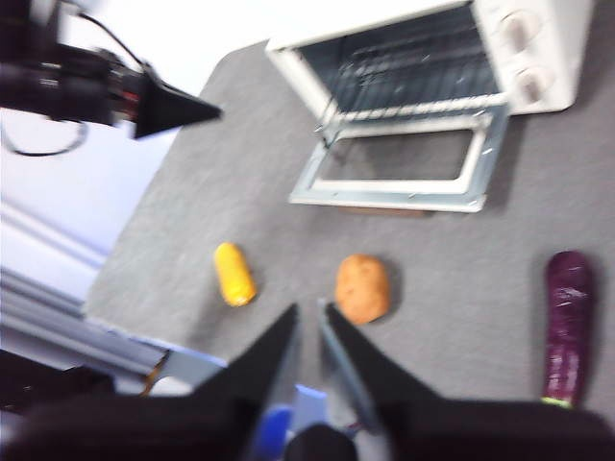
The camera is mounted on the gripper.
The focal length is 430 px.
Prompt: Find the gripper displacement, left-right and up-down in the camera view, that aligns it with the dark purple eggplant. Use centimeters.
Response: Shift it 22.3 centimeters right and 14.3 centimeters down.

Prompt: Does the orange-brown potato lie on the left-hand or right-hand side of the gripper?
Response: From what I can see, right.

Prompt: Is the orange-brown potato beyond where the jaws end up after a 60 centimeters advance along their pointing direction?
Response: No

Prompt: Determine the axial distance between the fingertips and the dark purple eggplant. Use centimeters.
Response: Approx. 21.3 centimeters.

